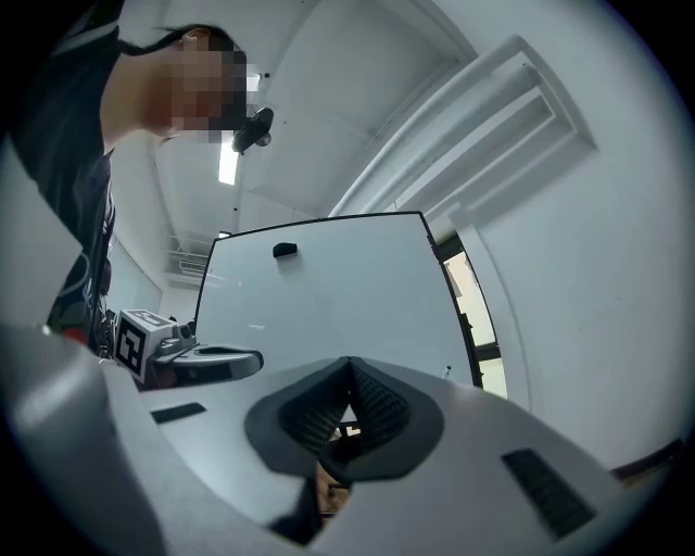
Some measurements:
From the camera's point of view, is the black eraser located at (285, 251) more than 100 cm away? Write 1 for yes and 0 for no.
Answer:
0
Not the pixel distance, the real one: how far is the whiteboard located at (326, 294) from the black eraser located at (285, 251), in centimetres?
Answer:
28.2
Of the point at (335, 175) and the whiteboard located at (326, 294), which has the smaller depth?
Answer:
whiteboard located at (326, 294)
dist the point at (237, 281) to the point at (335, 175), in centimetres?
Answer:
211.6
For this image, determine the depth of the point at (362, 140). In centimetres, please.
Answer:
170.9
